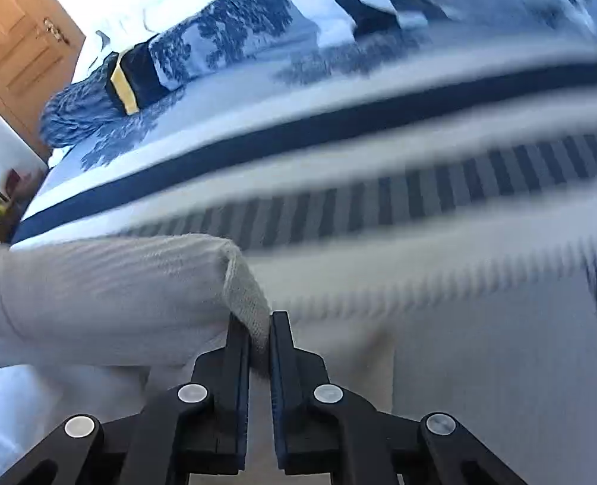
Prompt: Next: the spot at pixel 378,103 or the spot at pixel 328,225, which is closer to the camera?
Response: The spot at pixel 328,225

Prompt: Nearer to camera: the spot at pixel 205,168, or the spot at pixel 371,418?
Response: The spot at pixel 371,418

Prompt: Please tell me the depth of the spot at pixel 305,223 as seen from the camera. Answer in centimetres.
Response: 42.1 centimeters

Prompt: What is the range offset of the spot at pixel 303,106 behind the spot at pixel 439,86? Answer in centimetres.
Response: 9.5 centimeters

